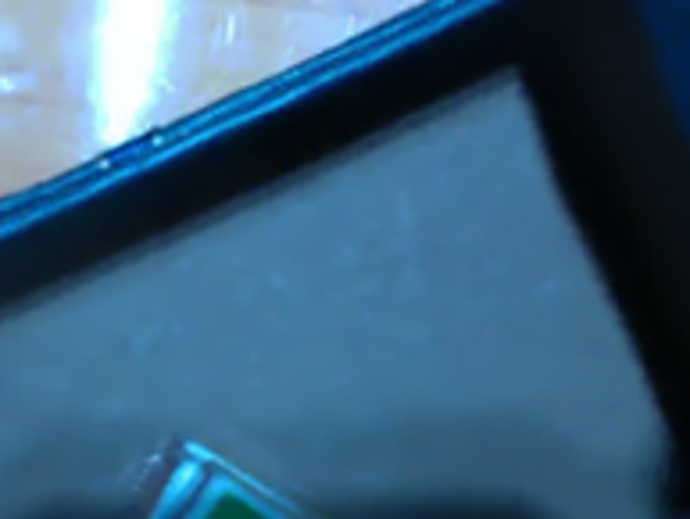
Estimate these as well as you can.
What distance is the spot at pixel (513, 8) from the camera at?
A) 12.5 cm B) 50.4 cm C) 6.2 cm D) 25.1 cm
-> D
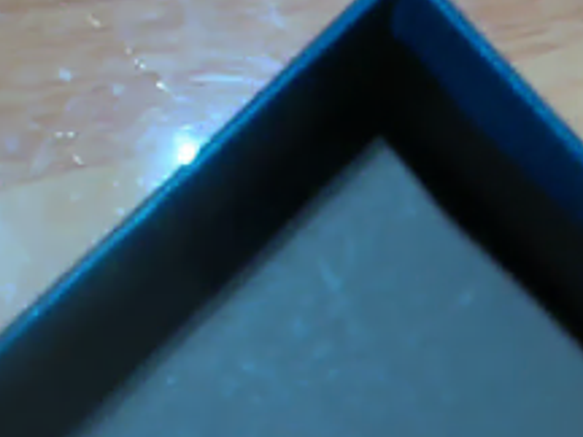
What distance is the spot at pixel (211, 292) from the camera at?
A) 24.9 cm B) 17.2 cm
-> A
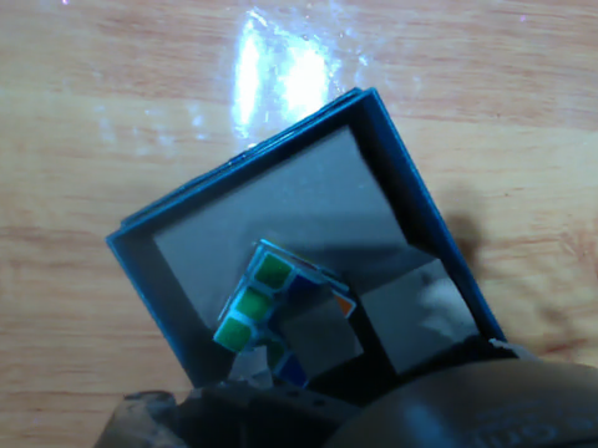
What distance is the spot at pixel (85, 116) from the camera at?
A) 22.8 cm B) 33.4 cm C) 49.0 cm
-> B
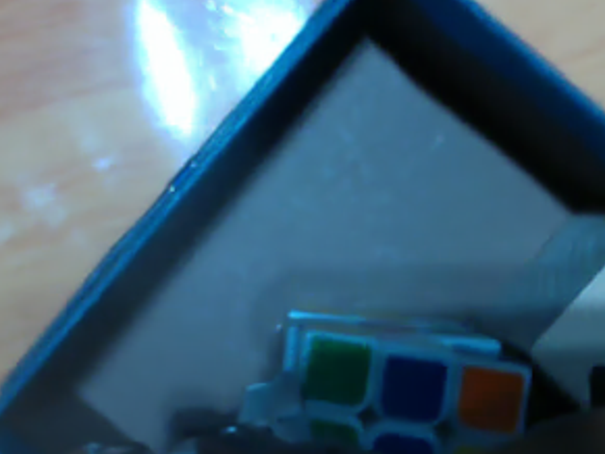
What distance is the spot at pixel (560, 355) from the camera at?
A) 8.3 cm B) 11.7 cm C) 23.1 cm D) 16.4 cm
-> C
